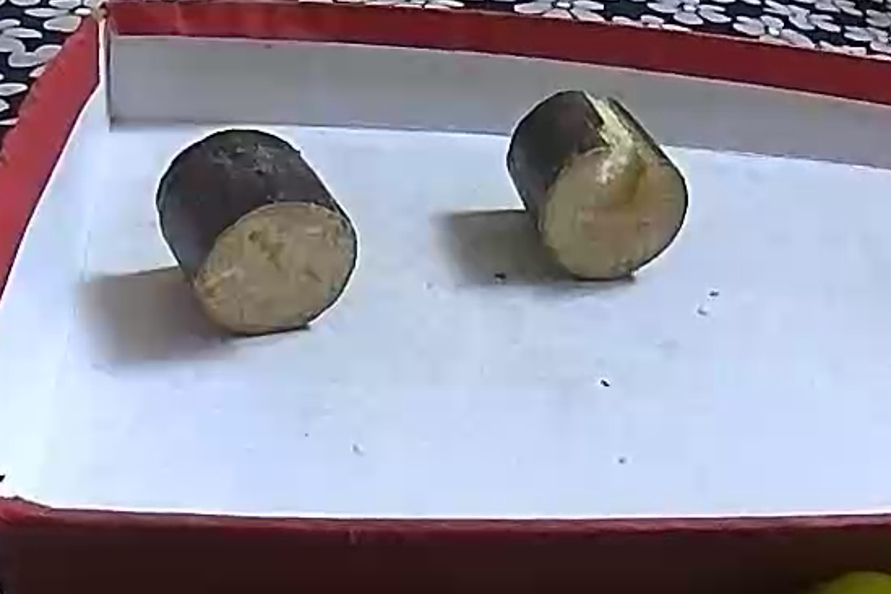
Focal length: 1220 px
Prompt: Is the dark sugarcane chunk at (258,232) less than 20 millimetres wide from edge to edge?
Response: No.

Prompt: On the image's horizontal axis, does the red-rimmed tray at (492,445) fall left or right of the dark sugarcane chunk?
Response: Right.

Prompt: Regarding the picture, is the red-rimmed tray at (492,445) down or up from the dark sugarcane chunk?
Response: Down.

